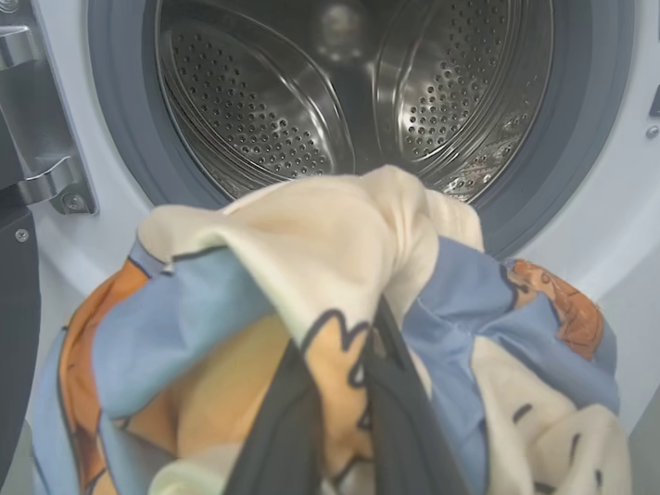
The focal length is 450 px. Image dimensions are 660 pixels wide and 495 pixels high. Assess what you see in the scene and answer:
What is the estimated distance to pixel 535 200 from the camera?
1.090 feet

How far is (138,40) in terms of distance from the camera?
0.893 ft

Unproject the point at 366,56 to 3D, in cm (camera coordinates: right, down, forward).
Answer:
(5.2, -26.8, 62.8)

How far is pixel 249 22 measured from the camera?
2.004 feet

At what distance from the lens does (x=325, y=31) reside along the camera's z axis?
0.616 metres

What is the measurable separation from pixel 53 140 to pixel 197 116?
14.49 inches

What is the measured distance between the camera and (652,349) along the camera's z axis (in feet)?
1.301

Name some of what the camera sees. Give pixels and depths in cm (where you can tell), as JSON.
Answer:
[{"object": "clothes", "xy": [323, 339]}, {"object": "drum", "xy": [341, 49], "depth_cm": 62.7}]

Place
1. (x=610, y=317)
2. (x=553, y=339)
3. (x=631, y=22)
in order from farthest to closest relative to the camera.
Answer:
1. (x=610, y=317)
2. (x=631, y=22)
3. (x=553, y=339)

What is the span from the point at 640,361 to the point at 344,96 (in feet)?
1.635

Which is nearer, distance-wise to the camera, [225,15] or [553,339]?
[553,339]

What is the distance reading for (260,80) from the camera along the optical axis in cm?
64.8

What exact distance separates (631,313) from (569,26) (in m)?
0.245

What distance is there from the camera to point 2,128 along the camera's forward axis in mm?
254

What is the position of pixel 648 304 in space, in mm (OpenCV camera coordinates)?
(274, 49, 366)

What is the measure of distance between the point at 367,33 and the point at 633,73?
404 millimetres

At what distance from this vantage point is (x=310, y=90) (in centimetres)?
65.7

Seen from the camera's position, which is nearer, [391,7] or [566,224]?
[566,224]
